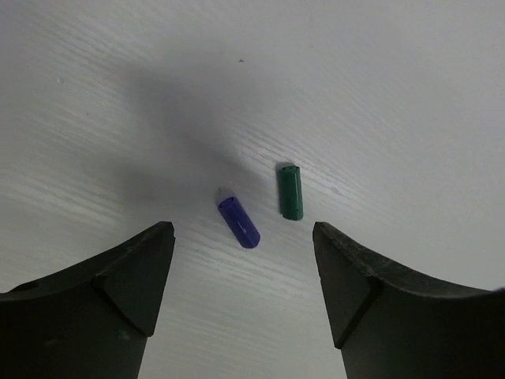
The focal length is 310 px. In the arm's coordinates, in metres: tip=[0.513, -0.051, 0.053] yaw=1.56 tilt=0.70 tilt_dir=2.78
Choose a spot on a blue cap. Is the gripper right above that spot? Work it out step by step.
Blue cap: at (230, 208)
Spot straight below the gripper: (233, 214)
Offset right in the picture ~ -0.001 m
Offset up in the picture ~ 0.004 m
Picture right, in the arm's axes = (cos(yaw), sin(yaw)) = (cos(1.56), sin(1.56)) = (0.011, 1.000)
Picture up, in the arm's axes = (-sin(yaw), cos(yaw)) = (-1.000, 0.011)
Move = offset right * picture right + offset up * picture up = -0.001 * (0.011, 1.000) + 0.004 * (-1.000, 0.011) = (-0.004, -0.001) m
Goal = tip + move = (0.513, -0.051) + (-0.004, -0.001) = (0.509, -0.052) m
Distance to move = sqrt((-0.004)**2 + (-0.001)**2) = 0.004 m
Lined up (within 0.02 m)? 0.004 < 0.02, so yes
